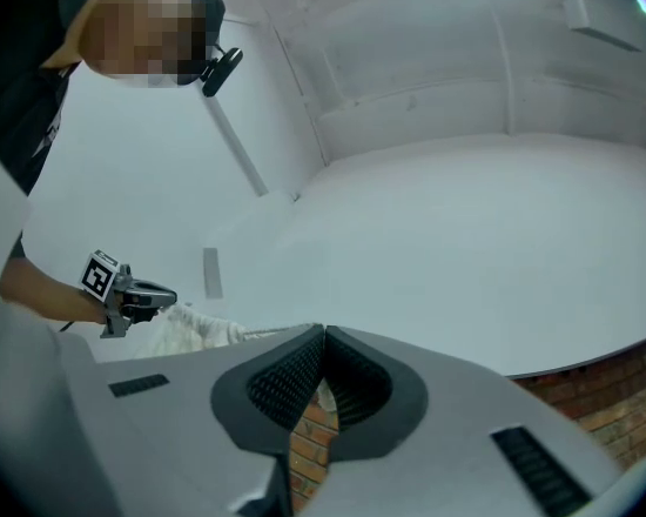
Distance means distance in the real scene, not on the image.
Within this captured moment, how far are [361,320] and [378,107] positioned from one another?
1.72m

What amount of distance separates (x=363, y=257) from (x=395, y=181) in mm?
628

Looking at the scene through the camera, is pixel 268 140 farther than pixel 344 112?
No

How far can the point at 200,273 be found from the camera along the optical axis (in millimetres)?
765

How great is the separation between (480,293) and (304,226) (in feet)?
2.80

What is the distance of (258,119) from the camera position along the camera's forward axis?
3.087 feet

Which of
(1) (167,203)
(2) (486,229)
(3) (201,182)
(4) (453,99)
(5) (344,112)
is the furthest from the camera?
(5) (344,112)

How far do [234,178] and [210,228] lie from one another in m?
0.34

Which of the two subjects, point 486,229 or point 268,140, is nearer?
point 486,229

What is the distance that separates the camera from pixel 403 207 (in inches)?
30.22

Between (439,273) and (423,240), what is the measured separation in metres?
0.16

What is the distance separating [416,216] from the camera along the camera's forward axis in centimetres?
69.3

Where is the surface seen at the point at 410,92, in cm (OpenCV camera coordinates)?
(73.5, -138.1, 101.7)

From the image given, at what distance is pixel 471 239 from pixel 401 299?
34.3cm

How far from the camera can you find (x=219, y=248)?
2.267ft

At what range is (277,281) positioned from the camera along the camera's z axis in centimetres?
74.6

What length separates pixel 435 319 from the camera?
1.344 ft

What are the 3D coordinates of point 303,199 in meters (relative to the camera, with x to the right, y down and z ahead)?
(-0.148, -0.446, 1.278)

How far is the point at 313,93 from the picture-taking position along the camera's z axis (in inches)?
53.67

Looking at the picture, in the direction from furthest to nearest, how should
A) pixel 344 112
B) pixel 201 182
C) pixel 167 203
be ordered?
pixel 344 112 → pixel 201 182 → pixel 167 203

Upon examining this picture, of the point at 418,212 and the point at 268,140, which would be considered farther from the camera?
the point at 268,140

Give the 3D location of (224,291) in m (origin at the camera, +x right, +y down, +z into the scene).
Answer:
(-0.425, 0.151, 0.715)

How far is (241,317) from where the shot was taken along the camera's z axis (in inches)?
26.60
